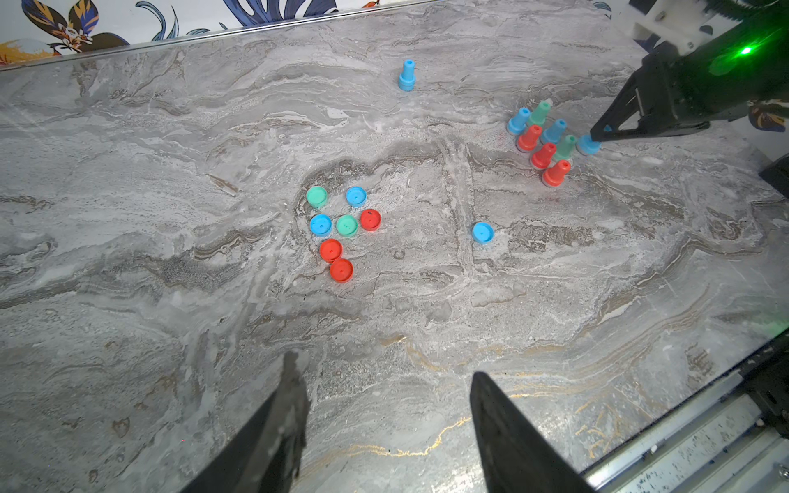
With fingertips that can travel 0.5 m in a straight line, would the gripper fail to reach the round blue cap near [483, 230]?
No.
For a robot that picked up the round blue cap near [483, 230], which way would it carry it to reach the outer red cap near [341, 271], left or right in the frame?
Left.
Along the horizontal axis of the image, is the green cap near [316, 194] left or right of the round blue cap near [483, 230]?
Left.
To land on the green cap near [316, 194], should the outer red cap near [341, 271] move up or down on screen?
Up.
